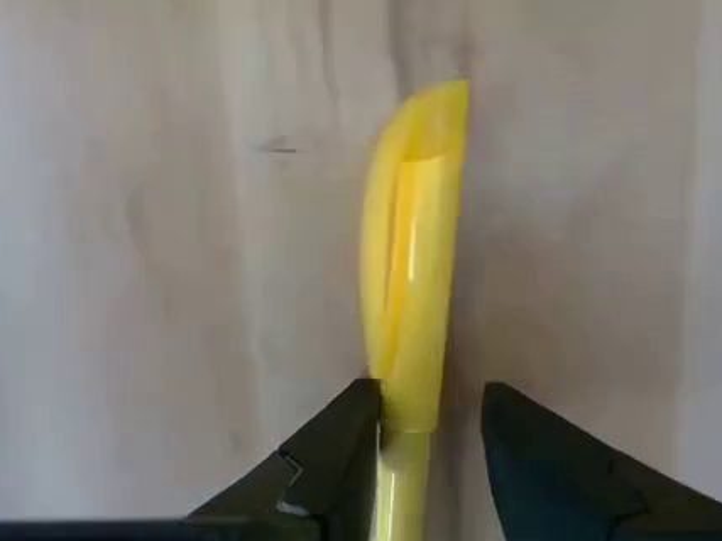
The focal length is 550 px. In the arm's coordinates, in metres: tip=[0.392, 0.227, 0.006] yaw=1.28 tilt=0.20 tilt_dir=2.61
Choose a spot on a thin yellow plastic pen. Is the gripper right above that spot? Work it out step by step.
Thin yellow plastic pen: at (413, 185)
Where the gripper would land: (432, 404)
Error right in the image ≈ -0.005 m
Error up in the image ≈ 0.042 m
Image right, in the arm's axes = (cos(yaw), sin(yaw)) = (cos(1.28), sin(1.28)) = (0.287, 0.958)
Image up, in the arm's axes = (-sin(yaw), cos(yaw)) = (-0.958, 0.287)
Move = error right × image right + error up × image up = -0.005 × (0.287, 0.958) + 0.042 × (-0.958, 0.287) = (-0.042, 0.007) m
New position = tip + move = (0.392, 0.227) + (-0.042, 0.007) = (0.350, 0.234) m
Distance to move = √((-0.042)² + 0.007²) = 0.043 m
Lined up (within 0.02 m)? 0.043 ≥ 0.02, so no
